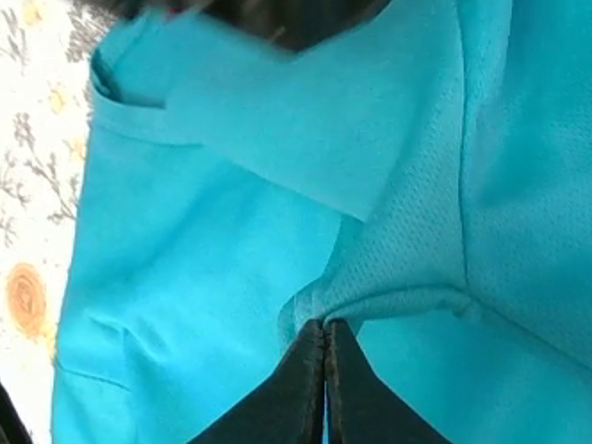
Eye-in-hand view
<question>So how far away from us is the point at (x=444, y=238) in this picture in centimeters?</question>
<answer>18.8</answer>
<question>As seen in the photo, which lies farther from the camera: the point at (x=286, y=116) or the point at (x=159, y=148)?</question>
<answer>point at (x=159, y=148)</answer>
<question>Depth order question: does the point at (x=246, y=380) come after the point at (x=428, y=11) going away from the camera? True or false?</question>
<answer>true</answer>
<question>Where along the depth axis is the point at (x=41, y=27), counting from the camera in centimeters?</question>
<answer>33.7</answer>
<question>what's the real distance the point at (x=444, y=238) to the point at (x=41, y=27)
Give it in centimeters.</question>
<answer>23.9</answer>
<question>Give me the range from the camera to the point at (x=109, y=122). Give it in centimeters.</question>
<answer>30.0</answer>
